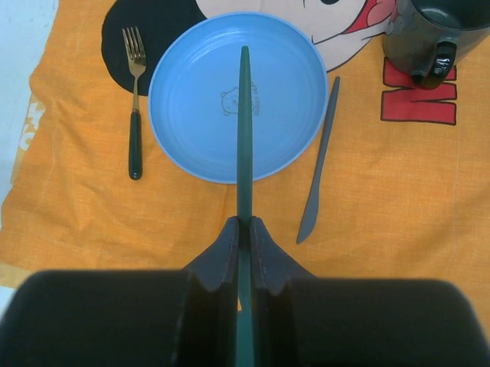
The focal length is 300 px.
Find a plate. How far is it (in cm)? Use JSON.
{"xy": [193, 95], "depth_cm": 35.3}
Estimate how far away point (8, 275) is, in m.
0.360
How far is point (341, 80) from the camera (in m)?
0.331
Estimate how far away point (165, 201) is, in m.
0.344
